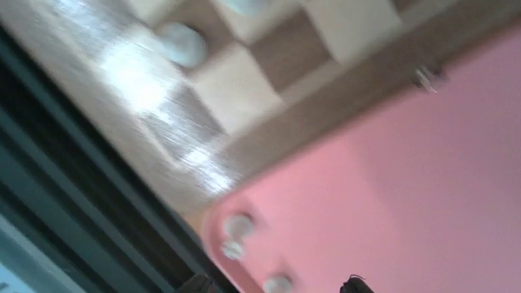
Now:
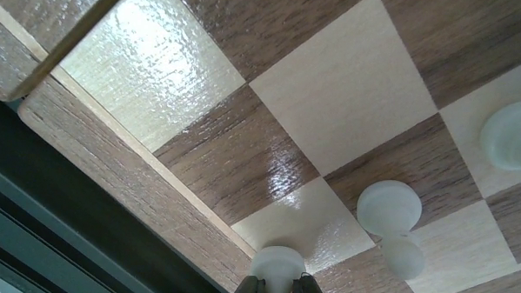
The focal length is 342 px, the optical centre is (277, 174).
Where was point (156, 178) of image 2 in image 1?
[44, 22]
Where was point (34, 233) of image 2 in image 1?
out of view
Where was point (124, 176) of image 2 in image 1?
[24, 19]
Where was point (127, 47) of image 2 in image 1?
out of view
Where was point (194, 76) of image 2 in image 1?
out of view
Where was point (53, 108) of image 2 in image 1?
out of view
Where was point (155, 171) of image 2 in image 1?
[43, 16]
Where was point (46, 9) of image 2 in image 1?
out of view
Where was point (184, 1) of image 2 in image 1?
out of view
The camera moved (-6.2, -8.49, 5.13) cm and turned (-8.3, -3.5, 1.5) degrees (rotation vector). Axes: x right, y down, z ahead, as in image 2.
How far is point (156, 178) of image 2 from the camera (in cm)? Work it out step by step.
Match in image 1: (44, 22)
Lens distortion: small
With the camera's turn undone = (44, 22) rotated by (8.3, 3.5, -1.5) degrees = (53, -28)
Shift in y = -28 − 178 = -206 px
Pixels from centre = -28 − 174 = -202 px
Depth = (focal length × move down − pixels from centre × move ahead) ÷ shift = (342 × (-8.49) − (-202) × 5.13) ÷ (-206) = (-2903.58 − (-1036.26)) ÷ (-206) = -1867.32 ÷ (-206) = 9.1 cm
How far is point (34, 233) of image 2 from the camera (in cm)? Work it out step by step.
Match in image 1: out of view, so can't triangulate
Estimated depth ≈ 14.4 cm
